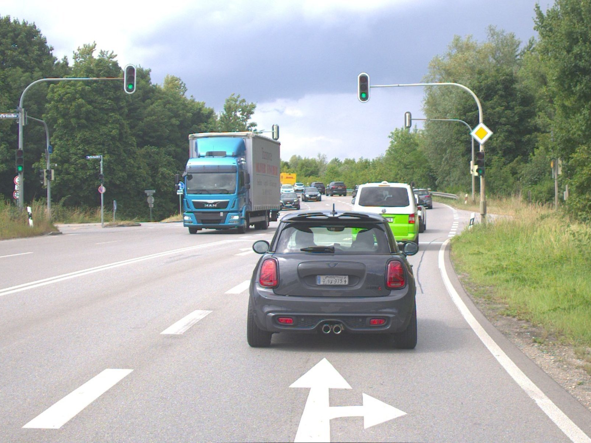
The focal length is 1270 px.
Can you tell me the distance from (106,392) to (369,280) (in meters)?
3.03

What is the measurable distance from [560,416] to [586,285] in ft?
33.9

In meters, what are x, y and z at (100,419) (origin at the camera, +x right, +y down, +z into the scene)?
(-1.35, 1.36, 8.78)

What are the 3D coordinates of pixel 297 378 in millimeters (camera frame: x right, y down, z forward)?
(22, 1341, 10884)

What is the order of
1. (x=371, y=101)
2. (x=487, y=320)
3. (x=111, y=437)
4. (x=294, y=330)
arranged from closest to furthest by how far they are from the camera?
(x=111, y=437), (x=294, y=330), (x=487, y=320), (x=371, y=101)

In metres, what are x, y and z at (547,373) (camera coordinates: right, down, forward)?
(2.27, 1.36, 11.38)

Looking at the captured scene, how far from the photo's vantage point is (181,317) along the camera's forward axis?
641 inches

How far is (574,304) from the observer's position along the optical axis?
1682cm

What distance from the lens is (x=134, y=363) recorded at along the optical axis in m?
11.7

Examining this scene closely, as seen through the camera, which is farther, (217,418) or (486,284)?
(486,284)

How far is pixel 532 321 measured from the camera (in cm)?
1614

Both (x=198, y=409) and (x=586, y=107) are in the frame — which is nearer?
(x=198, y=409)

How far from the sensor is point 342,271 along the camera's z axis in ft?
39.9

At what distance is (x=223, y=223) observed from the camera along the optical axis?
163 ft

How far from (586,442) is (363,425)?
1514 mm

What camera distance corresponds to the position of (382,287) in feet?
39.9

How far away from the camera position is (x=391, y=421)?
350 inches

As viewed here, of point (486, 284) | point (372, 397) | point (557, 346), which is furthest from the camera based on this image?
point (486, 284)

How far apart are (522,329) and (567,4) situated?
3017 cm

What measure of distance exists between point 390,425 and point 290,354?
393 centimetres

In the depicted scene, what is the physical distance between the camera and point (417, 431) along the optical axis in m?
8.45

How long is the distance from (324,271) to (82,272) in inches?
527

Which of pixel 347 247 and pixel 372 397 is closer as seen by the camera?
pixel 372 397
